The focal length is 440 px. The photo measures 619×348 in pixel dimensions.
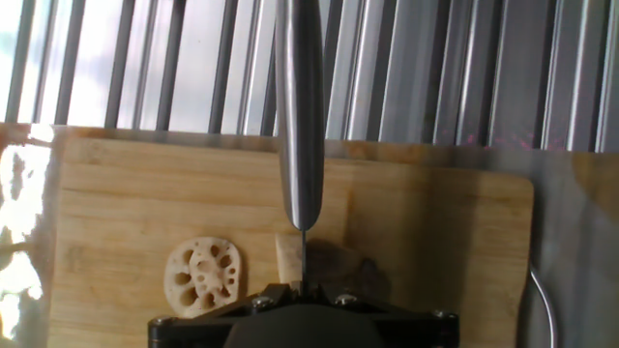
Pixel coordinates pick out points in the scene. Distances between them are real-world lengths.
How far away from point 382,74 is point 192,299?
0.691ft

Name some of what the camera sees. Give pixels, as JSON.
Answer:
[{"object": "knife", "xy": [299, 115]}]

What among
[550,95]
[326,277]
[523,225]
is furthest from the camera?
[550,95]

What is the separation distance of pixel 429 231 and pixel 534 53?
0.153m

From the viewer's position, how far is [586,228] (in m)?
0.314

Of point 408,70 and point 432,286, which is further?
point 408,70

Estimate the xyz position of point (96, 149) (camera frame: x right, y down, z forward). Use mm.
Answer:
(-157, -15, 319)

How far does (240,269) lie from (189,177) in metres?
0.075

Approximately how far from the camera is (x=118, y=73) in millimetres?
339

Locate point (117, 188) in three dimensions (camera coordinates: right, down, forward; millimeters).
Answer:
(-141, 14, 317)

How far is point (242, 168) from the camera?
31.3cm

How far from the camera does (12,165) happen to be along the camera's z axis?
339 millimetres

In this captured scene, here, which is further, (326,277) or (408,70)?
(408,70)

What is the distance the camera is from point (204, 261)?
0.300 m

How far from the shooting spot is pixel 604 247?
0.313 meters

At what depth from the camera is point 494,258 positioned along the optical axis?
0.989 feet

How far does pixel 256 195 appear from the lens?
311 mm

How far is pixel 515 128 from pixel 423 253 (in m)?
0.116
